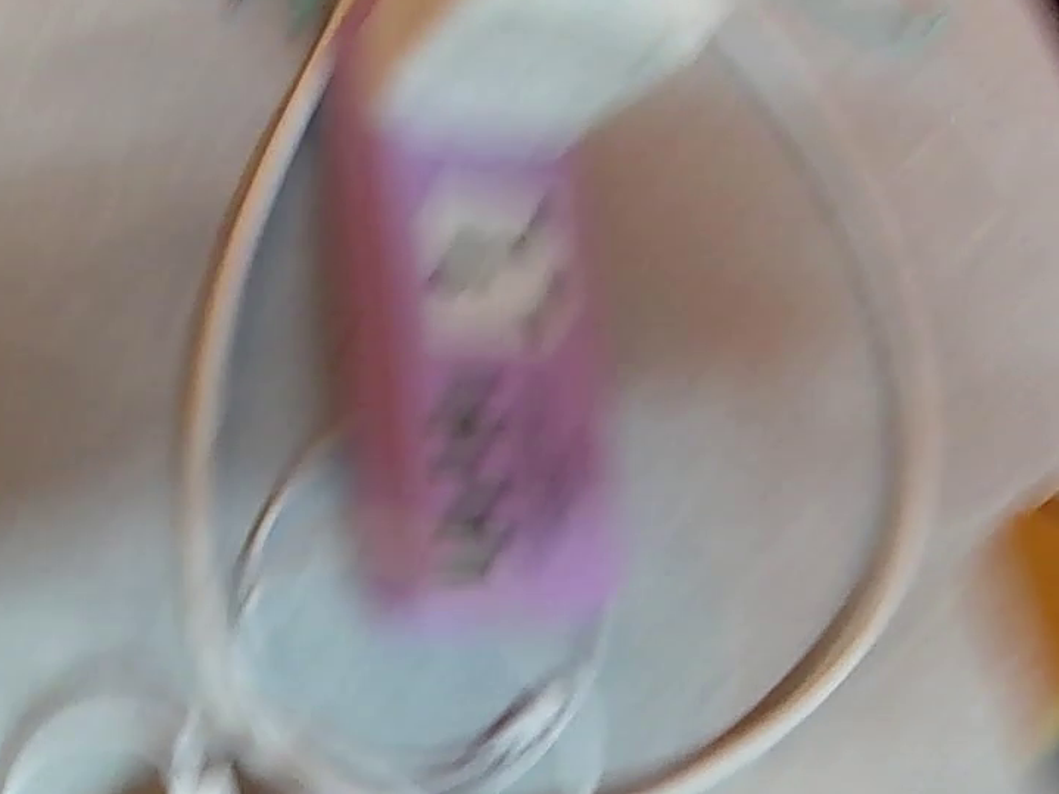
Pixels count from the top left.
Q: In the photo, compared with the purple power strip, is the white adapter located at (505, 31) down or up?
A: up
Q: Is the 4 centimeters opening of the gripper too small for the purple power strip? Reply YES or NO.
A: YES
